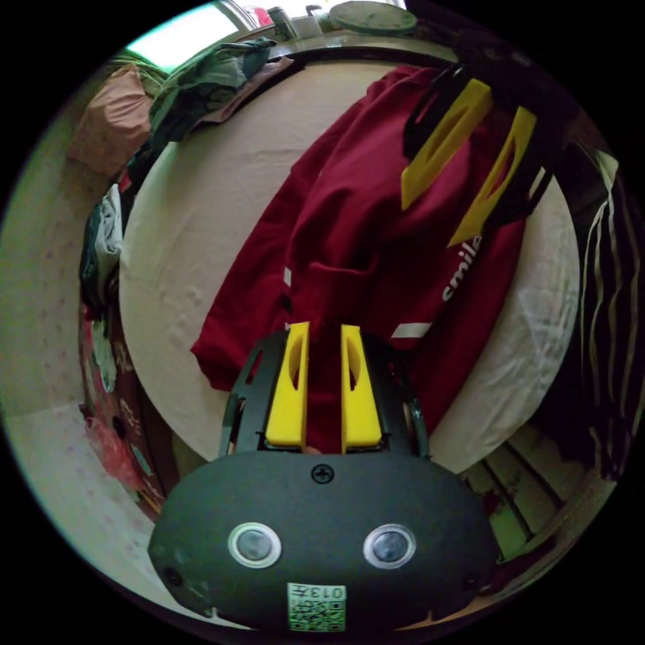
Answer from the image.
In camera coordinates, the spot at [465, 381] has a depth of 15.4 centimeters.
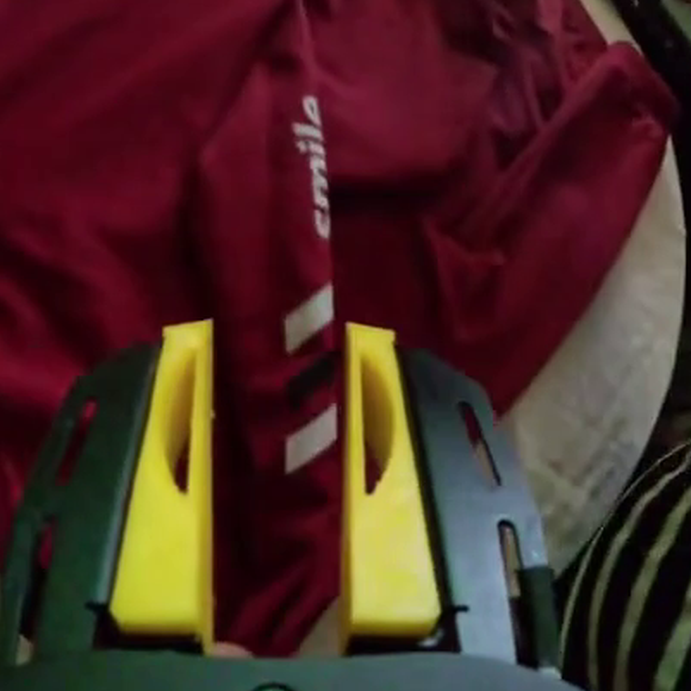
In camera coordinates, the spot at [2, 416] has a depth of 15.8 centimeters.
